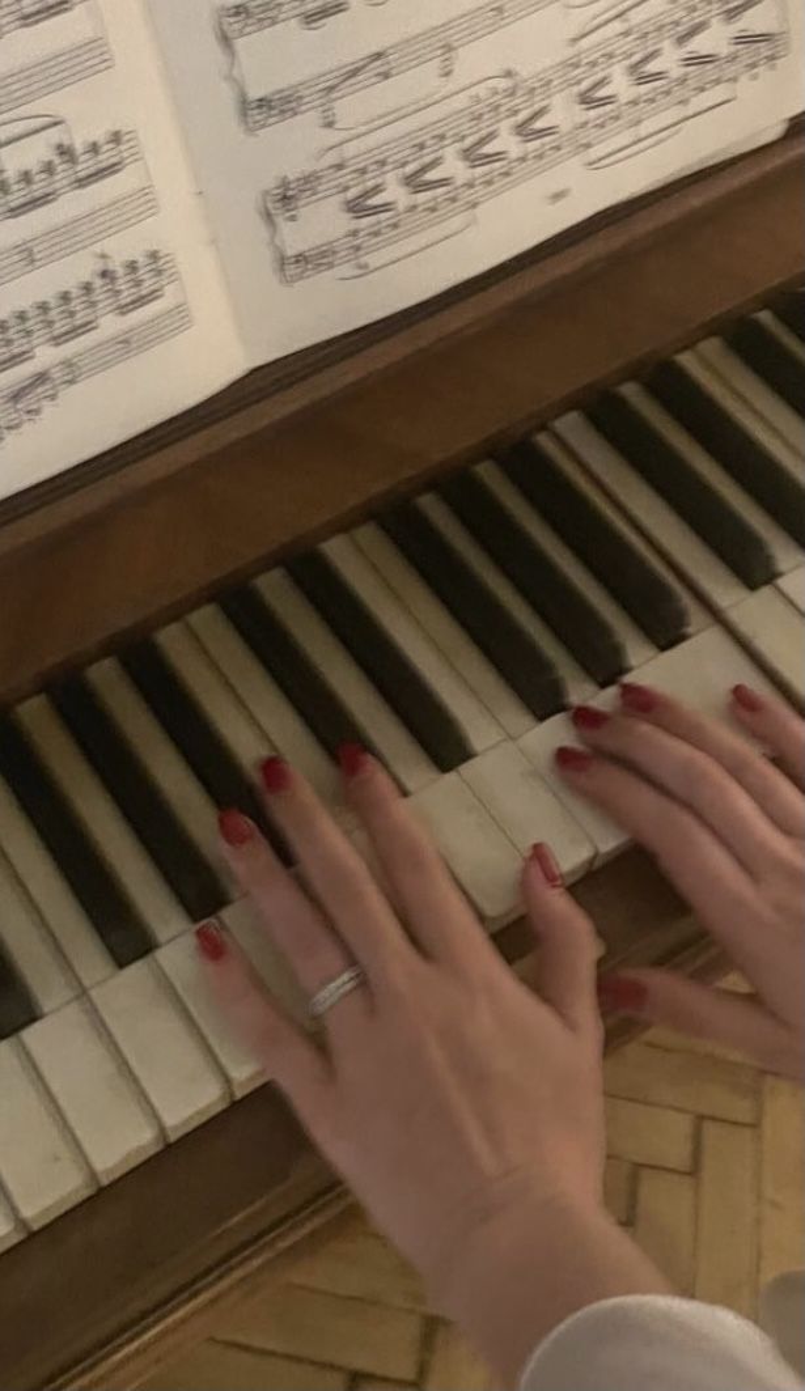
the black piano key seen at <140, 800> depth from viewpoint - 66.4 centimetres
